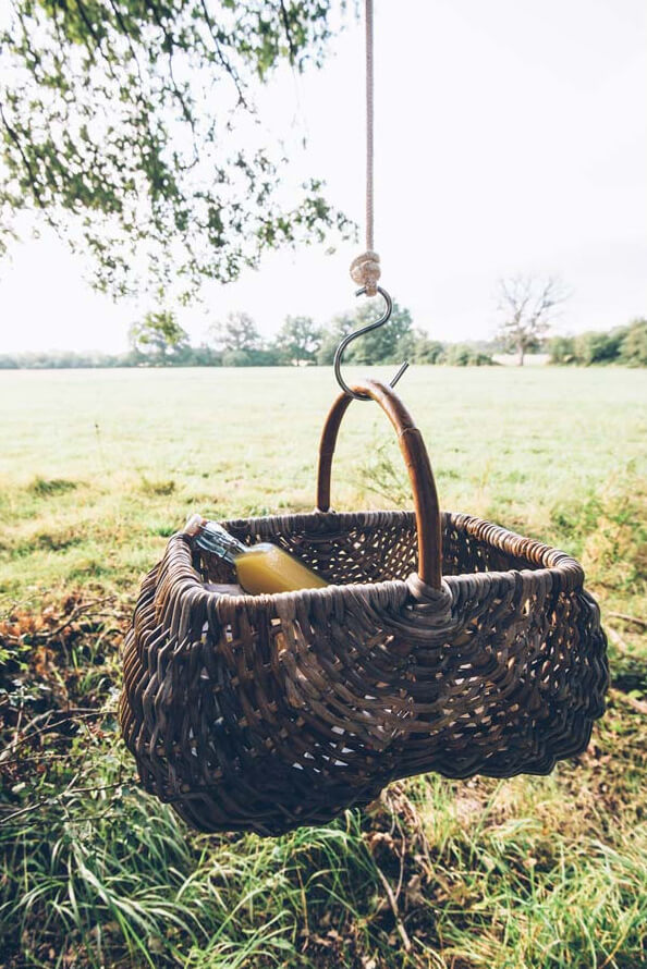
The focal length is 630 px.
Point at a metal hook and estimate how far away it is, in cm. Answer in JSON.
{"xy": [361, 333], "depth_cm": 67.7}
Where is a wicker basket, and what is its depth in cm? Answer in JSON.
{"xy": [358, 659], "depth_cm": 51.0}
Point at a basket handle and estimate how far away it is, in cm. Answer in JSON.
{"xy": [413, 466], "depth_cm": 53.4}
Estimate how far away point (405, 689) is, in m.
0.52
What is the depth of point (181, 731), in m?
0.49
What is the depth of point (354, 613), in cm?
50.5
